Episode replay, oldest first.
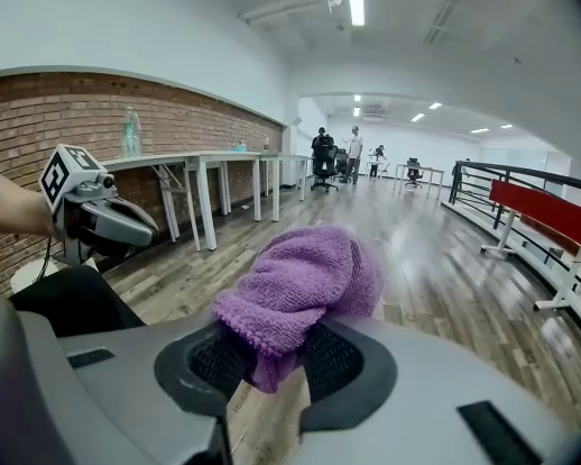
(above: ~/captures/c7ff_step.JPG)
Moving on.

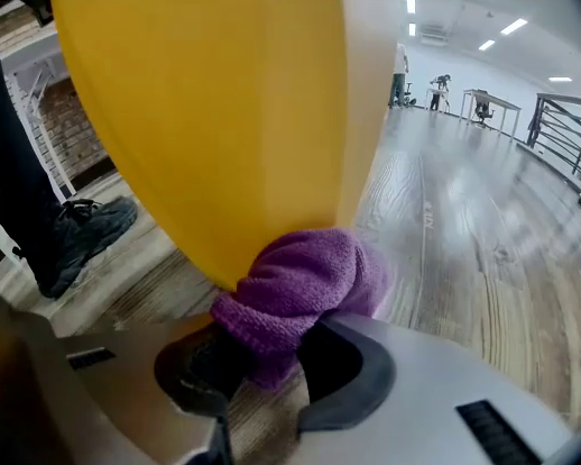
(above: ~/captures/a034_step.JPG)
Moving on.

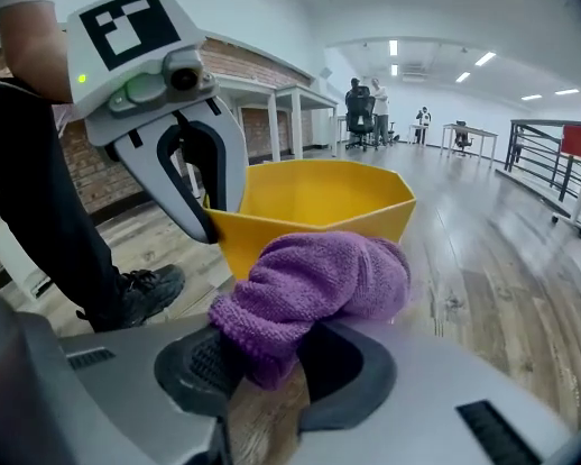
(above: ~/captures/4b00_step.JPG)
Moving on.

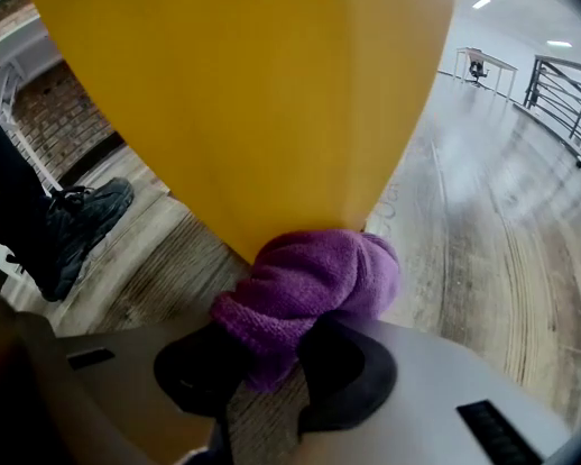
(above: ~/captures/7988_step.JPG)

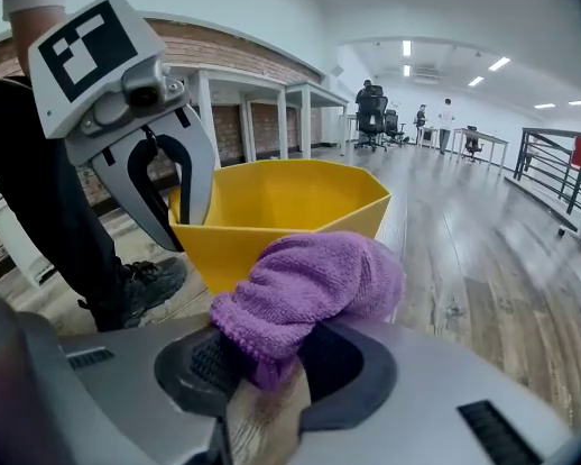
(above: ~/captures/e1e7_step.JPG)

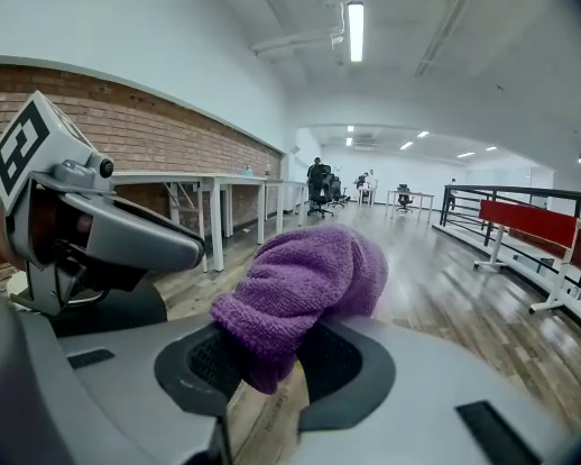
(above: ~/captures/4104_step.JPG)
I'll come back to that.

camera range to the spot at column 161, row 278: 41 inches.
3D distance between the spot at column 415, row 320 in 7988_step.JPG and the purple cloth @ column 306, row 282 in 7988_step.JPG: 4 inches.
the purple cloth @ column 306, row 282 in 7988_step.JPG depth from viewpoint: 3 inches.
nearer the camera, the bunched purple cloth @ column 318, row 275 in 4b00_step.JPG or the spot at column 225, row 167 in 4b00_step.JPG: The bunched purple cloth @ column 318, row 275 in 4b00_step.JPG.
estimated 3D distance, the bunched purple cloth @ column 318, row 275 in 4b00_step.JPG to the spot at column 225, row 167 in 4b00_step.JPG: 4 inches.
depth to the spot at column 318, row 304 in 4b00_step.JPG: 3 inches.
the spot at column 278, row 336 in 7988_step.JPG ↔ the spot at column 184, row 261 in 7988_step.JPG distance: 6 inches.
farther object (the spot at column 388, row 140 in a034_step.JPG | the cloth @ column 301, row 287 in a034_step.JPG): The spot at column 388, row 140 in a034_step.JPG.
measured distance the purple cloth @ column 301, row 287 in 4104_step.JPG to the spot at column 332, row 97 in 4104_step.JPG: 170 inches.
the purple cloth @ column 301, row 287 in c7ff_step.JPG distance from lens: 3 inches.
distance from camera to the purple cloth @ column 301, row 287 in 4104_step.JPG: 3 inches.
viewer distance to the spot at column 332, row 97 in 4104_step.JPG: 120 inches.
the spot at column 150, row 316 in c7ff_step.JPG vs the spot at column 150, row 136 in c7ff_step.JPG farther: The spot at column 150, row 136 in c7ff_step.JPG.
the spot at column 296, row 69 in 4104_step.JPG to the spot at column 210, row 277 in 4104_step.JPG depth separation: 54 inches.
